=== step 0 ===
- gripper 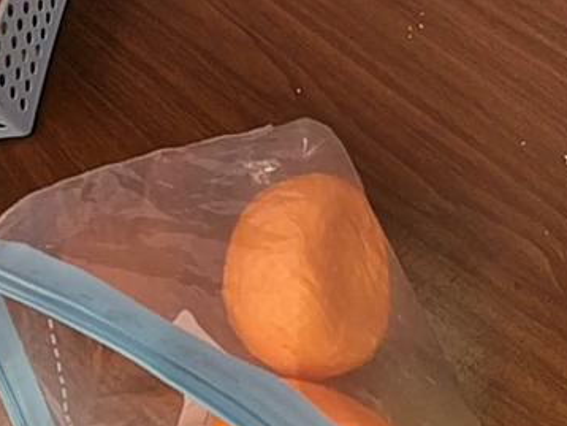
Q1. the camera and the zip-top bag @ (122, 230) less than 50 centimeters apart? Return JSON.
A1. {"estimate": true}

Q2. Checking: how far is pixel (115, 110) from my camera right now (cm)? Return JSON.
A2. {"estimate_cm": 35.3}

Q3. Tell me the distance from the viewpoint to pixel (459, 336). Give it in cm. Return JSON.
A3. {"estimate_cm": 28.6}

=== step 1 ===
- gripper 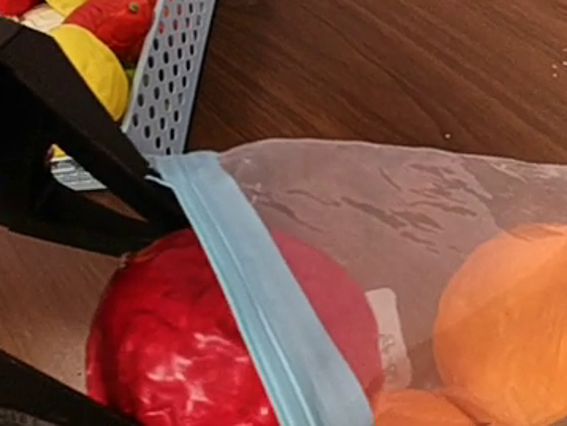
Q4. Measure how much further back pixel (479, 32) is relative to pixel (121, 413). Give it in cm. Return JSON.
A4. {"estimate_cm": 24.6}

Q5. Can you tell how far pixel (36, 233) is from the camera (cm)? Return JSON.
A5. {"estimate_cm": 16.3}

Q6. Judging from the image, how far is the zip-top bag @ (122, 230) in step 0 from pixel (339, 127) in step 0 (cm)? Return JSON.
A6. {"estimate_cm": 14.9}

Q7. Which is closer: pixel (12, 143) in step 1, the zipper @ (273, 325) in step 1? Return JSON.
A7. {"estimate": "zipper @ (273, 325) in step 1"}

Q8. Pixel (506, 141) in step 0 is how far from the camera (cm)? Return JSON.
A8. {"estimate_cm": 32.1}

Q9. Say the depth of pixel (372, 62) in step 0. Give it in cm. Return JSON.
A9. {"estimate_cm": 34.7}

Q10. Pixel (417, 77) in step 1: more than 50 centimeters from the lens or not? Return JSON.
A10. {"estimate": false}

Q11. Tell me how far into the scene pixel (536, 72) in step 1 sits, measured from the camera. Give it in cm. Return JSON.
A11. {"estimate_cm": 32.7}

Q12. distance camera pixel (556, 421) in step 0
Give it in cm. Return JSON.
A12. {"estimate_cm": 26.4}

